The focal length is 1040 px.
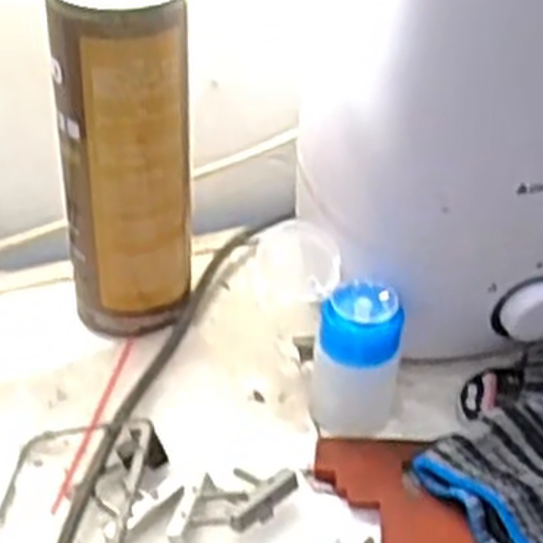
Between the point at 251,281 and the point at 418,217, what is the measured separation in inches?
5.98

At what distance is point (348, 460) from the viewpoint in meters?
0.501

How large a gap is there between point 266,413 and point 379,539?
0.308ft

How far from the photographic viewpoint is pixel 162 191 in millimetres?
532

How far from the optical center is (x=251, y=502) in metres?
0.468

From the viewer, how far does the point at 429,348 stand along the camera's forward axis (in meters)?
0.554

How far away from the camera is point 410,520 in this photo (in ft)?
1.562

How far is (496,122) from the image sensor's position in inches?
18.10

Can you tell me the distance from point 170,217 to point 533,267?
18.7 centimetres

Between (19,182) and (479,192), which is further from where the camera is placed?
(19,182)

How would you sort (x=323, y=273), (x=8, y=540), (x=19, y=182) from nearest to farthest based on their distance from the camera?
(x=8, y=540), (x=323, y=273), (x=19, y=182)

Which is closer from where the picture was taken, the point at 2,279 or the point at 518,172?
the point at 518,172

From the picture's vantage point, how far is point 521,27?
0.435m

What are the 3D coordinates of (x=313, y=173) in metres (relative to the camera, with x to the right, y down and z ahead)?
(0.022, -0.050, 0.532)

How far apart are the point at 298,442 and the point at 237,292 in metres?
0.118

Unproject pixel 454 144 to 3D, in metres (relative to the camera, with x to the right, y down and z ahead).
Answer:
(0.083, -0.058, 0.468)

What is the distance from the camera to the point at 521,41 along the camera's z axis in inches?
17.23

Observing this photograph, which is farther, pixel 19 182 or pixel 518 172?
pixel 19 182

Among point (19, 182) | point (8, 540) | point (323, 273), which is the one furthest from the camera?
point (19, 182)

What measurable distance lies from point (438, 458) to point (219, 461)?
0.104m

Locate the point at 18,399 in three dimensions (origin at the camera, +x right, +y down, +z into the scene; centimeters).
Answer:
(-12.8, 6.5, 53.1)

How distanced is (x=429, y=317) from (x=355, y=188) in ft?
0.258

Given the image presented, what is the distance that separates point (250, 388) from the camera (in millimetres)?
548
